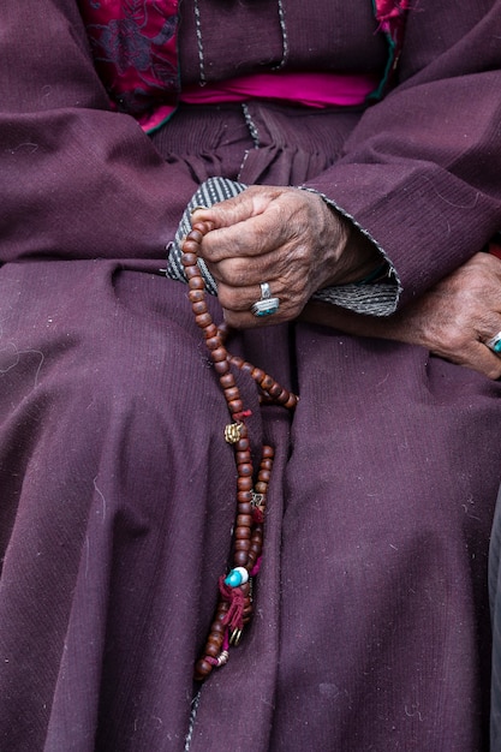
Question: From this vantage point, how far off is point 269,627?
Answer: 37.2 in

Question: From this vantage point, how far off is the beaded mala strand?
Answer: 38.6 in

Question: From this vantage point, how far off is point 162,334?
Answer: 38.7 in

Question: From this vantage point, how far off is point 83,63?
Answer: 43.4 in

Question: From this vantage point, how far off is point 465,18?
Answer: 46.2 in

